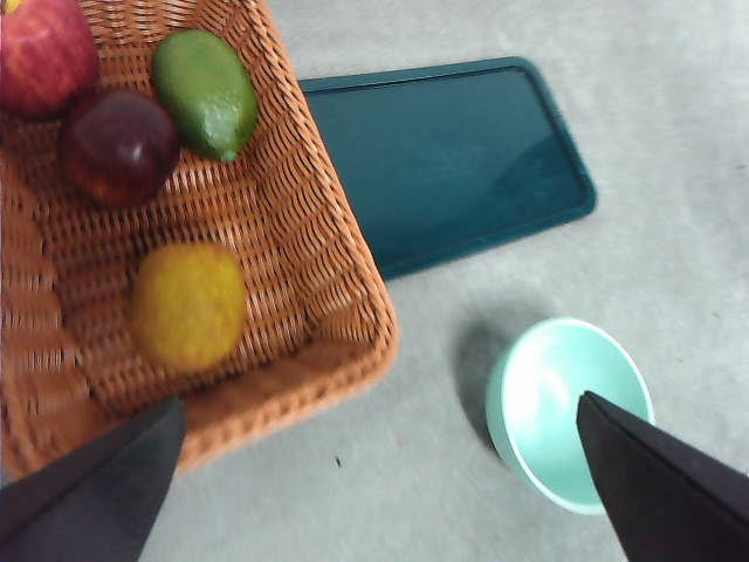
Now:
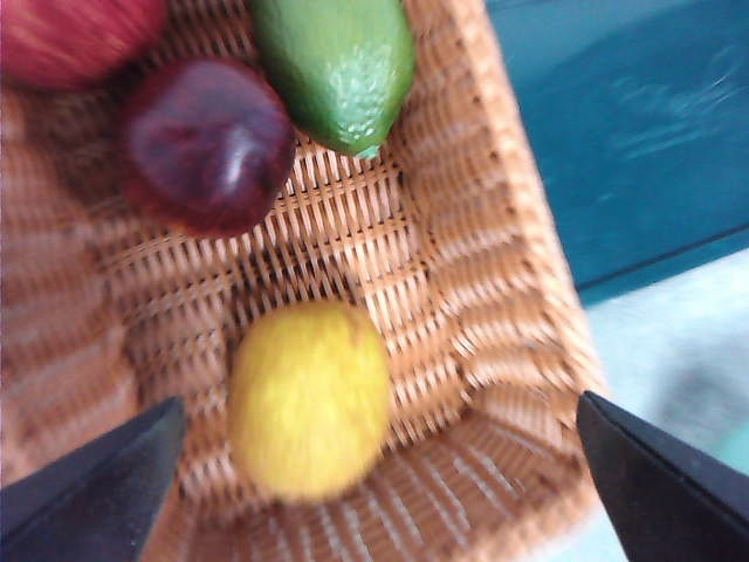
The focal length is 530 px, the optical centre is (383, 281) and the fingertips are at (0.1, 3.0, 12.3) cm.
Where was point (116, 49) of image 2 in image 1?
[68, 86]
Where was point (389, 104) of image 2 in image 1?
[239, 125]
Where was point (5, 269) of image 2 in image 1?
out of view
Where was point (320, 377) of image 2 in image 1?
[193, 275]
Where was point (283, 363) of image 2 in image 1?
[168, 265]
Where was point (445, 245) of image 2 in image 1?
[287, 223]
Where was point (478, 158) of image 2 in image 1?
[299, 160]
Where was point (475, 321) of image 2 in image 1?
[311, 273]
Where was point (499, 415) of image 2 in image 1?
[330, 335]
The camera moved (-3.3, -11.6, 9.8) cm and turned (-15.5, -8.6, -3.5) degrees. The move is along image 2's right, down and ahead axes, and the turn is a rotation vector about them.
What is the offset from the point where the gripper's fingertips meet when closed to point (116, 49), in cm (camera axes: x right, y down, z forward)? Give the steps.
Same point in image 1: (68, 86)
Lens distortion: small
With the camera's turn undone = (68, 86) rotated by (15.5, 8.6, 3.5) degrees = (147, -95)
Parallax in y = -95 - 49 = -144 px
Pixels from centre = -95 - 281 = -376 px
Depth = (focal length * move down - pixels from centre * move ahead) / parallax = (530 * (-11.6) - (-376) * 9.8) / (-144) = (-6148 - (-3684.8)) / (-144) = -2463.2 / (-144) = 17.1 cm
Right of the camera = (x - centre x) * depth / focal length = (116 - 383) * 17.1 / 530 = -8.6 cm
Down from the camera = (y - centre y) * depth / focal length = (49 - 281) * 17.1 / 530 = -7.5 cm
From the fingertips = (right, down, depth) - fingertips = (-8.6, -7.5, 17.1) - (0.1, 3.0, 12.3) = (-8.7, -10.5, 4.8) cm
Between the fingers? no
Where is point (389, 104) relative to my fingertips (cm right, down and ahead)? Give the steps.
Same point in image 1: (239, 125)
Lens distortion: small
With the camera's turn undone = (239, 125) rotated by (15.5, 8.6, 3.5) degrees = (324, -49)
Parallax in y = -49 - 104 = -153 px
Pixels from centre = -49 - 281 = -330 px
Depth = (focal length * move down - pixels from centre * move ahead) / parallax = (530 * (-11.6) - (-330) * 9.8) / (-153) = (-6148 - (-3234)) / (-153) = -2914 / (-153) = 19.0 cm
Right of the camera = (x - centre x) * depth / focal length = (389 - 383) * 19.0 / 530 = 0.2 cm
Down from the camera = (y - centre y) * depth / focal length = (104 - 281) * 19.0 / 530 = -6.3 cm
From the fingertips = (right, down, depth) - fingertips = (0.2, -6.3, 19.0) - (0.1, 3.0, 12.3) = (0.1, -9.3, 6.7) cm
Between the fingers? no
